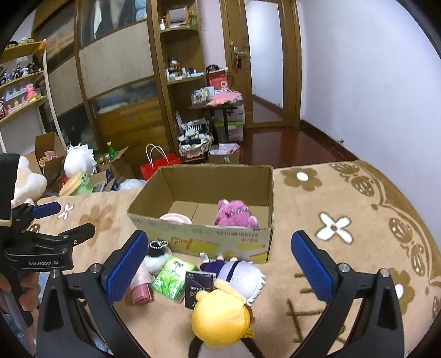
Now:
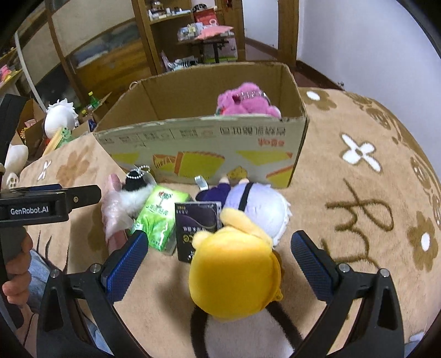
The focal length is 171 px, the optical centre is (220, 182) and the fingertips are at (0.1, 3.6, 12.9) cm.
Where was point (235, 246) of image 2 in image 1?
[221, 301]
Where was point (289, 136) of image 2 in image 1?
[261, 237]
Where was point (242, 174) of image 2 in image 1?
[232, 255]
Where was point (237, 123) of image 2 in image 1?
[227, 230]
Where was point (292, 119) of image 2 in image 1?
[261, 229]
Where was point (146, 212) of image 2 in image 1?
[164, 273]
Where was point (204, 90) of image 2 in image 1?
[210, 183]
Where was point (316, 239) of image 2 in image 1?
[282, 299]
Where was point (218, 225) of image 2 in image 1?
[213, 287]
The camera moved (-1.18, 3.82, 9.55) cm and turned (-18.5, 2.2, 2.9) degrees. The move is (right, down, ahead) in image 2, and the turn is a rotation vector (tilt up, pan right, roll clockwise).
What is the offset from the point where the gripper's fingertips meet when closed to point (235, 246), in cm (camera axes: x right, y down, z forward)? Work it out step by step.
Same point in image 1: (221, 301)
Lens distortion: noticeable, but triangulation still works here
Without the rotation = (221, 301) rotated by (18.5, -2.2, -2.9) degrees = (219, 232)
Disparity in x = 219 - 235 = -16 px
Pixels from centre = 219 - 220 = -1 px
Depth = (focal length · move right - pixels from centre · move ahead) / disparity = (171 · (-1.18) - (-1) · 9.55) / (-16) = (-201.78 - (-9.55)) / (-16) = -192.23 / (-16) = 12.0 cm
Right of the camera ≈ 1.2 cm
Down from the camera ≈ 4.7 cm
From the fingertips = (right, down, depth) - fingertips = (1.2, 4.7, 12.0) - (0.1, 3.6, 12.9) = (1.1, 1.1, -0.9) cm
Between the fingers? yes
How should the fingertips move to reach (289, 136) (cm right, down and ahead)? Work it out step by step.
Same point in image 1: (261, 237)
Lens distortion: too large to triangulate
Depth ≈ 13.5 cm
Right of the camera ≈ 6.0 cm
Down from the camera ≈ -4.0 cm
From the fingertips = (right, down, depth) - fingertips = (6.0, -4.0, 13.5) - (0.1, 3.6, 12.9) = (5.9, -7.6, 0.6) cm
Between the fingers? no
